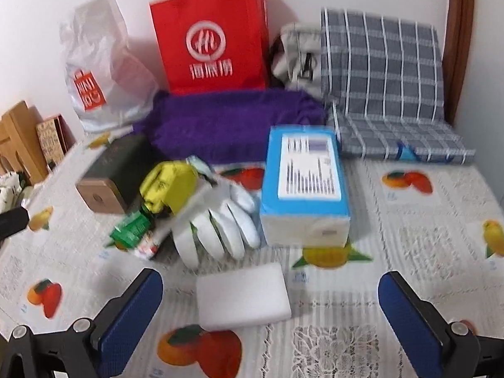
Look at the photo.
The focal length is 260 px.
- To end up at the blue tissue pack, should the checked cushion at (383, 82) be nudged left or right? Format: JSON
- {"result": "left"}
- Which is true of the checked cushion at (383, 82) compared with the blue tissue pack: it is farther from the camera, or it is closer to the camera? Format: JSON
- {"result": "farther"}
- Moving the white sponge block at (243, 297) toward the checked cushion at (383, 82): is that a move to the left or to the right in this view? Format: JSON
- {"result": "right"}
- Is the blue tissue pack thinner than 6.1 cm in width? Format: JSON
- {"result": false}
